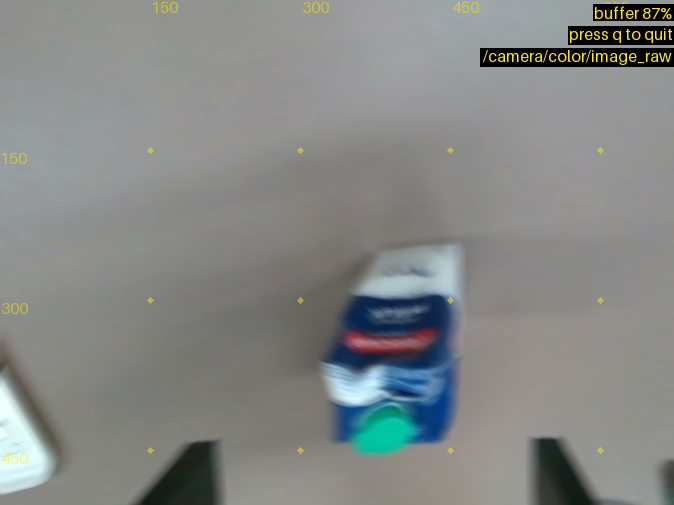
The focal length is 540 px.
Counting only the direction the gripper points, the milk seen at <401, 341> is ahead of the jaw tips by 15.8 centimeters.
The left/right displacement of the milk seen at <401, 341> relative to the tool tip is 0.7 centimeters right.
